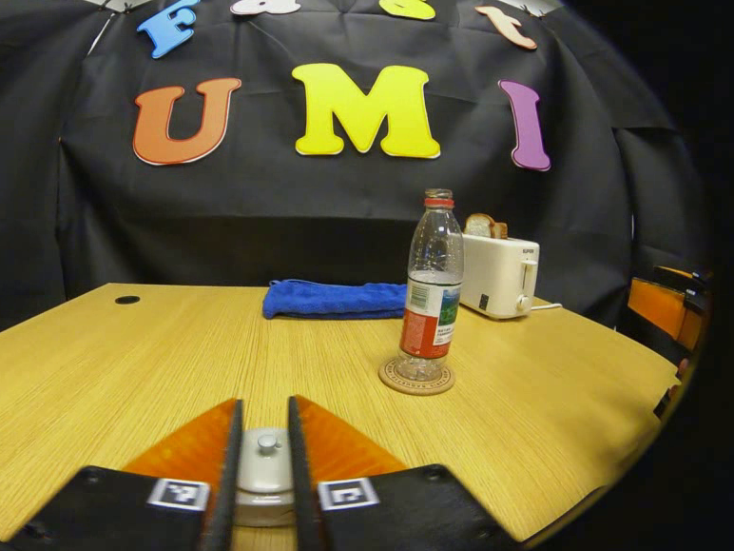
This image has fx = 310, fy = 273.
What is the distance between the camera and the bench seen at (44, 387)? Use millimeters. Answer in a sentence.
The picture puts the bench seen at (44, 387) at a depth of 151 millimetres.
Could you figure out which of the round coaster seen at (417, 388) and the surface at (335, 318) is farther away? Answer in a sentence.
Of the round coaster seen at (417, 388) and the surface at (335, 318), the one with the larger depth is the surface at (335, 318).
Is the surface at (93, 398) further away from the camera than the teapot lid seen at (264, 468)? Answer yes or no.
Yes
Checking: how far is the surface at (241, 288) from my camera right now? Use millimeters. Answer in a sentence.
The z-distance from the camera to the surface at (241, 288) is 657 millimetres.
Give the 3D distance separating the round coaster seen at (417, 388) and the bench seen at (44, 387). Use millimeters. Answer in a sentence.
Measured point to point, the round coaster seen at (417, 388) and the bench seen at (44, 387) are 398 millimetres apart.
